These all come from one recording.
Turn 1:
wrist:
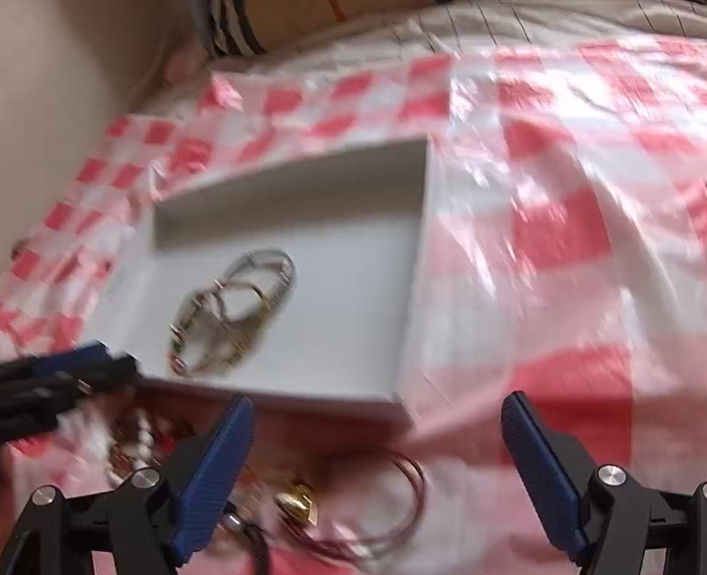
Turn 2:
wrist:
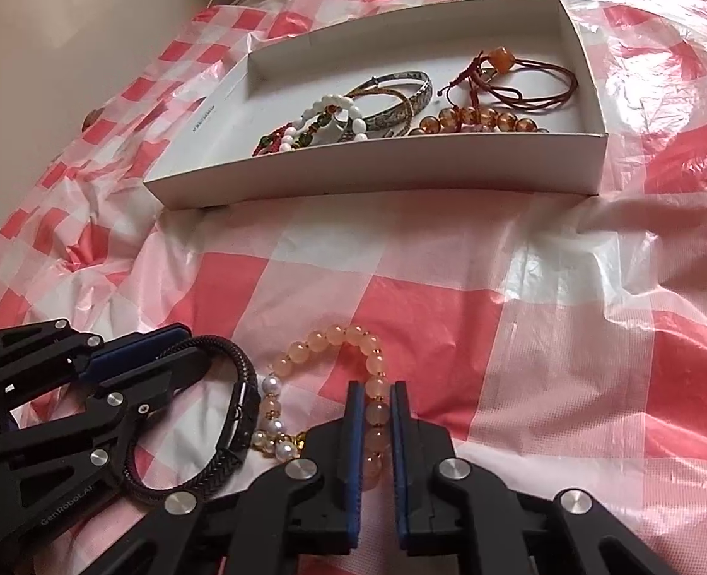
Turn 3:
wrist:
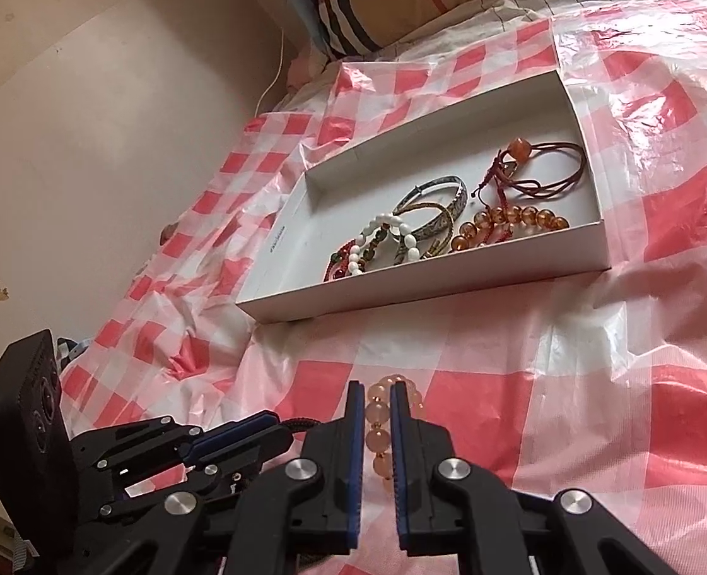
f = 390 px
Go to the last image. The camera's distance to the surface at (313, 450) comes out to 9.1 cm.
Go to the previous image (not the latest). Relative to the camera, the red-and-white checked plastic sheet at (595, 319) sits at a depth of 11.2 cm.
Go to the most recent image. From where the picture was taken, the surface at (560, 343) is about 16.0 cm away.
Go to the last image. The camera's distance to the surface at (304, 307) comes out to 29.4 cm.
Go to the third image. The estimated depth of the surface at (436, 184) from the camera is 30.5 cm.
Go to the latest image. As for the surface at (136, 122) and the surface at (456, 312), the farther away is the surface at (136, 122).
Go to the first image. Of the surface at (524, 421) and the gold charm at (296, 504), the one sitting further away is the gold charm at (296, 504).
